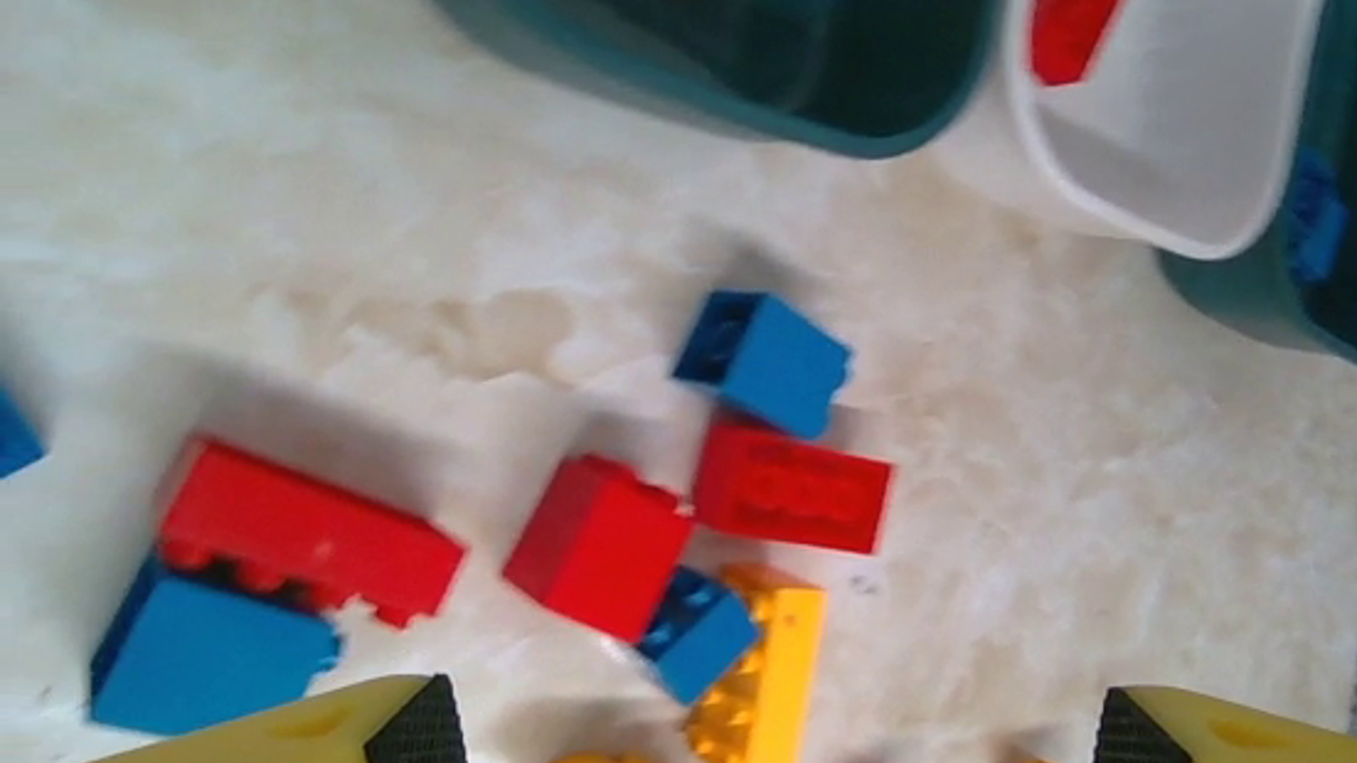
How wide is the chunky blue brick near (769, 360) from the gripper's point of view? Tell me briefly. 33 millimetres wide.
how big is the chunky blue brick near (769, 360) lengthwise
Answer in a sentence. I'd put the chunky blue brick near (769, 360) at 48 millimetres.
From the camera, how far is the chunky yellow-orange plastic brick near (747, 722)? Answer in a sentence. That's 293 millimetres.
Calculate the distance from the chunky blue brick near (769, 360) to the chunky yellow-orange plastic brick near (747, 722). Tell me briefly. Roughly 110 millimetres in a straight line.
